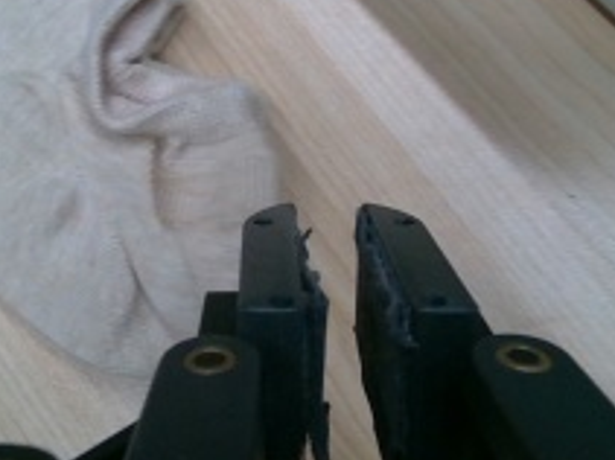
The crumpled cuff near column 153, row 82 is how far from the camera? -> 15.6 centimeters
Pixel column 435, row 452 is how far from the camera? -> 7.0 centimeters
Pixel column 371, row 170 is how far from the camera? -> 15.9 centimeters
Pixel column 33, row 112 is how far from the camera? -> 16.2 centimeters
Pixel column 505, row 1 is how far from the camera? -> 16.7 centimeters
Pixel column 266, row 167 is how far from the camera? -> 15.9 centimeters
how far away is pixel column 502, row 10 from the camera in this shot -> 16.6 centimeters
